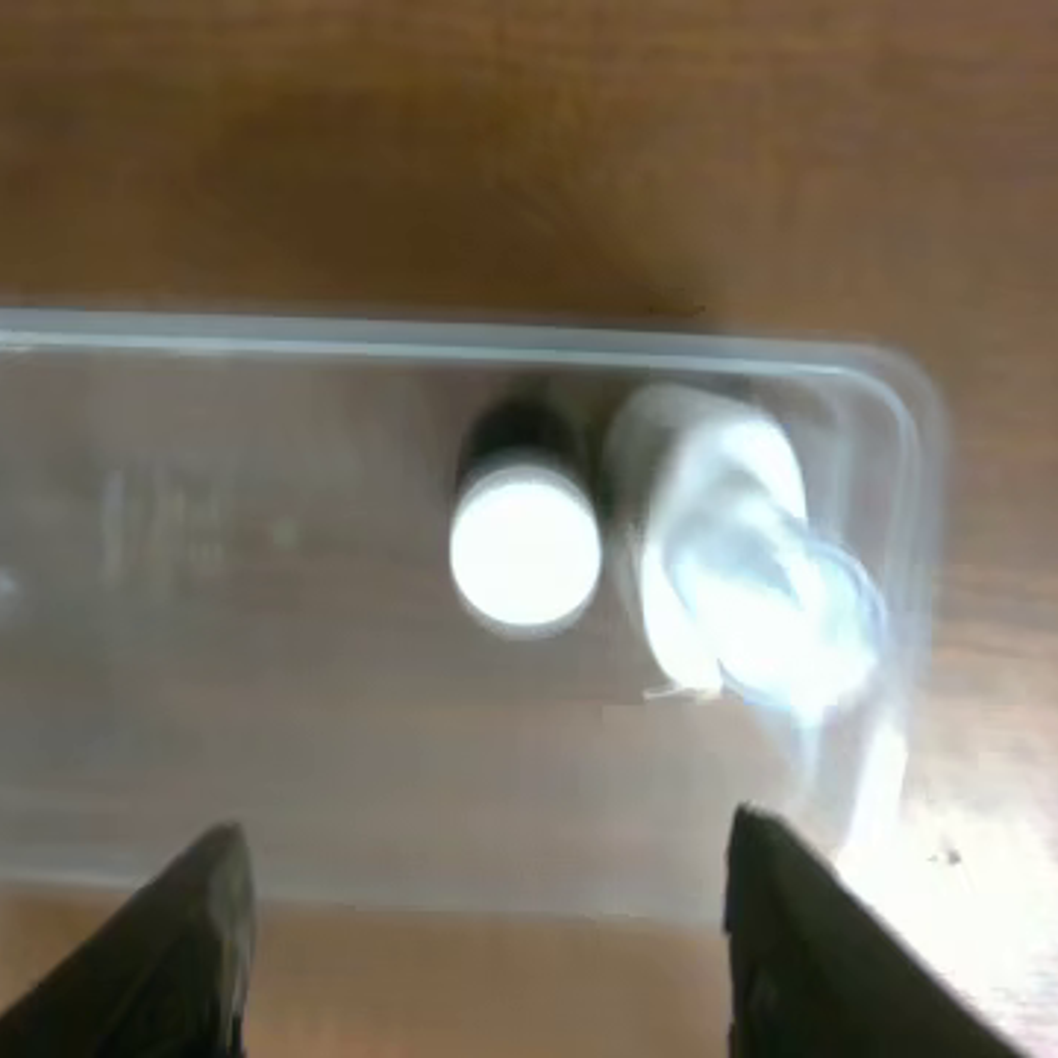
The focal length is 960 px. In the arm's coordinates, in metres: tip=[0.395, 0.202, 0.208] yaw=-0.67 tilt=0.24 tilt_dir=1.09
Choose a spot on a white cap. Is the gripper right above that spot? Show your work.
White cap: pixel (524, 533)
Where the gripper would land: (478, 605)
Gap right in the picture ≈ 0.009 m
Gap up in the picture ≈ 0.015 m
Picture right, in the arm's axes = (cos(yaw), sin(yaw)) = (cos(-0.67), sin(-0.67)) = (0.784, -0.621)
Picture up, in the arm's axes = (-sin(yaw), cos(yaw)) = (0.621, 0.784)
Move = gap right × picture right + gap up × picture up = 0.009 × (0.784, -0.621) + 0.015 × (0.621, 0.784) = (0.016, 0.006) m
Goal = tip + move = (0.395, 0.202) + (0.016, 0.006) = (0.411, 0.208) m
Length of the move = √(0.016² + 0.006²) = 0.017 m
Lined up (within 0.02 m)? 0.017 < 0.02, so yes
